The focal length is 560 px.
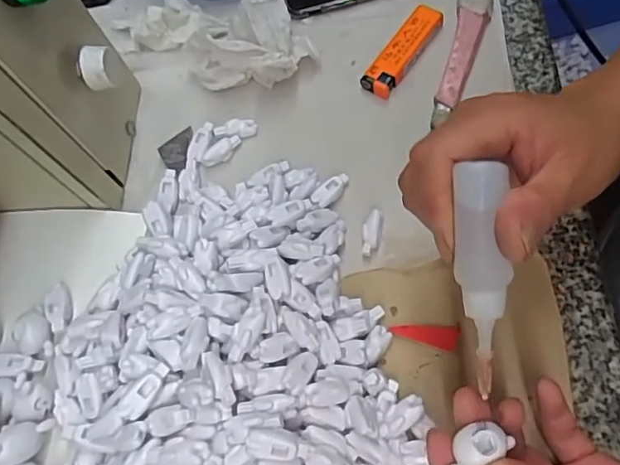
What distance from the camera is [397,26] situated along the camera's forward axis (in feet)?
1.382

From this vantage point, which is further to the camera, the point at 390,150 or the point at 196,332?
the point at 390,150

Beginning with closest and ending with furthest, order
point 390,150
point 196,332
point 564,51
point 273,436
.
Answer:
point 273,436, point 196,332, point 390,150, point 564,51

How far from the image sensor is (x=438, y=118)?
37.3 centimetres

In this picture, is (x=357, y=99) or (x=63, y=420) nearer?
(x=63, y=420)

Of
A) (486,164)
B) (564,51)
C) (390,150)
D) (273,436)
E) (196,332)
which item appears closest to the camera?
(486,164)

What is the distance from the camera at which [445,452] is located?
24.7 cm

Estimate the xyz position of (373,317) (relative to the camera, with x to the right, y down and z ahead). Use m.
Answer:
(0.038, 0.048, 0.327)

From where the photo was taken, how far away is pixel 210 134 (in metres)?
0.398

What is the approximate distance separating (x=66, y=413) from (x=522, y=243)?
25.5 centimetres

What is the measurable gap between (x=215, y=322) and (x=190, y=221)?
0.239ft

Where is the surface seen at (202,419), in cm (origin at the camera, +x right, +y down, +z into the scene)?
(-5.0, 8.9, 28.5)

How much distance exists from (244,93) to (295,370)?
21.5 cm

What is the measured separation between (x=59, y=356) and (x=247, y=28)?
9.47 inches

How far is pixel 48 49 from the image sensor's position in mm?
333

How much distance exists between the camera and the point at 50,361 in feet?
1.091

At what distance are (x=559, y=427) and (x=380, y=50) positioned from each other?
28.0cm

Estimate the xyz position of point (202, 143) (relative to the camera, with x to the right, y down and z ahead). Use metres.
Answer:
(-0.072, -0.062, 0.396)

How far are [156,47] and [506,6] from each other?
0.887 ft

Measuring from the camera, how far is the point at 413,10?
0.414 m

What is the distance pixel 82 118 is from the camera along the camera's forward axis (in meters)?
0.358

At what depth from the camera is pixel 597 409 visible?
0.292 metres
